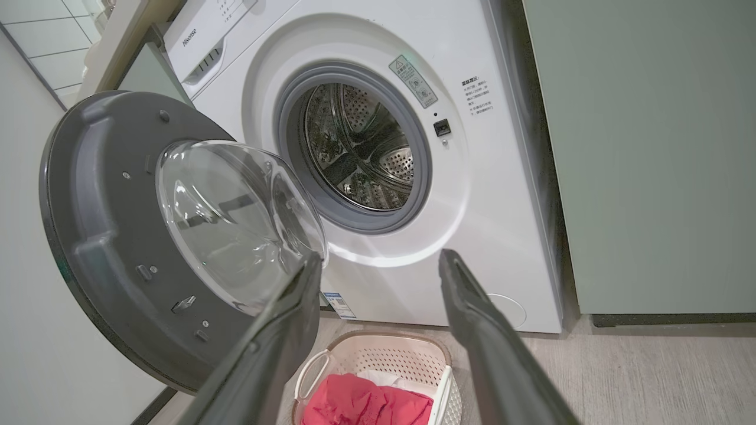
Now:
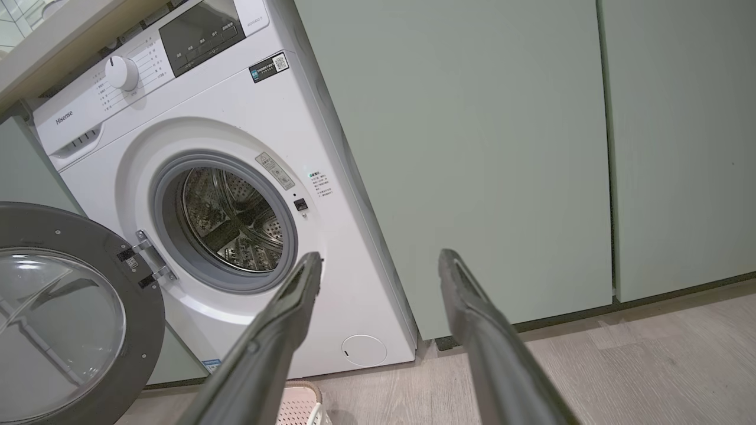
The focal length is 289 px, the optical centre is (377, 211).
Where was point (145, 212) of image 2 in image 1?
[271, 140]
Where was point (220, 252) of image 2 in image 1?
[339, 187]
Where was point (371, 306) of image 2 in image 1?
[519, 263]
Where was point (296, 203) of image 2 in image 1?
[437, 126]
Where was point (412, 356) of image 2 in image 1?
[559, 328]
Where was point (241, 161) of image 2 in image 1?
[372, 71]
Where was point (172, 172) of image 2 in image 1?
[294, 92]
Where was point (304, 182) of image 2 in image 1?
[453, 94]
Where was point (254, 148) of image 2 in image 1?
[389, 51]
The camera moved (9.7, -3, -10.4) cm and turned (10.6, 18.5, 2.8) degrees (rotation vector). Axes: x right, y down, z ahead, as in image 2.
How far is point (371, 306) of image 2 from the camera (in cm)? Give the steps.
In image 1: (519, 263)
Lens distortion: small
Without the rotation = (519, 263) rotated by (-10.6, -18.5, -2.8) degrees = (423, 308)
Disparity in x = 423 - 371 = 52 px
Pixels from centre = 423 - 377 = 46 px
Depth = (focal length * move right - pixels from centre * move ahead) / disparity = (289 * 9.7 - 46 * (-10.4)) / 52 = (2803.3 - (-478.4)) / 52 = 3281.7 / 52 = 63.1 cm
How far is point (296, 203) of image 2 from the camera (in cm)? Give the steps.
In image 1: (437, 126)
Lens distortion: small
Without the rotation = (437, 126) rotated by (-10.6, -18.5, -2.8) degrees = (339, 182)
Disparity in x = 339 - 296 = 43 px
Pixels from centre = 339 - 377 = -38 px
Depth = (focal length * move right - pixels from centre * move ahead) / disparity = (289 * 9.7 - (-38) * (-10.4)) / 43 = (2803.3 - 395.2) / 43 = 2408.1 / 43 = 56.0 cm
